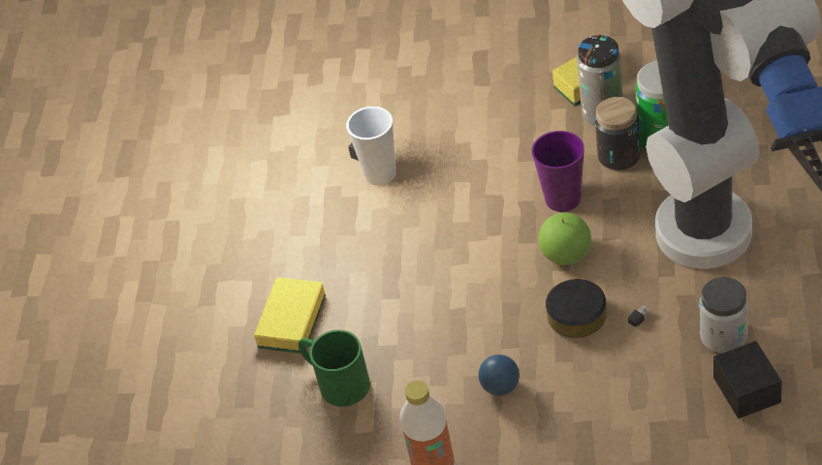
From where the picture was taken, the point at x=261, y=324 is about 8 ft away.
In camera coordinates, the bottle at x=425, y=427 has a depth of 7 ft.
In terms of distance to the camera, between the point at x=413, y=87 and the box at x=747, y=379 the larger belongs to the point at x=413, y=87.
The jar at x=617, y=133 sits 8 ft from the camera.
The 3D distance between the bottle at x=425, y=427 and the cup at x=373, y=143 comes to 2 ft.
The distance from the camera to the point at x=734, y=310 is 8 ft.
